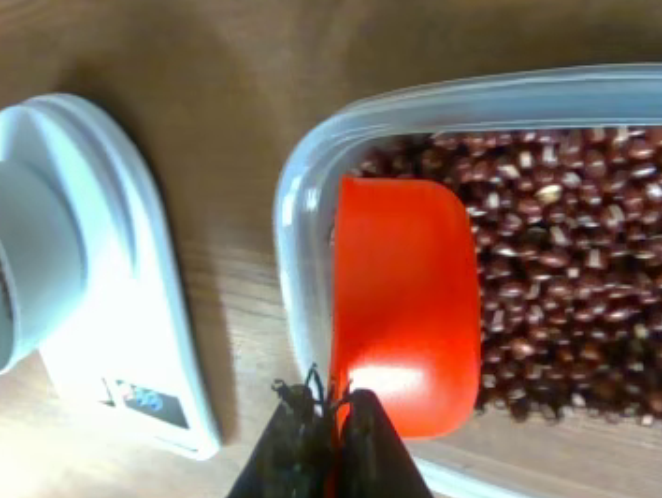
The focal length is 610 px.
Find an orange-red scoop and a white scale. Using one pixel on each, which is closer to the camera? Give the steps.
Orange-red scoop: pixel (406, 274), depth ≈ 10.9 cm
White scale: pixel (118, 354), depth ≈ 36.9 cm
Compare the depths: 10.9 < 36.9
Closer to the camera: orange-red scoop
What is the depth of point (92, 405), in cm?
41.8
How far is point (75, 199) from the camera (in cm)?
32.1
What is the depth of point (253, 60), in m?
0.281
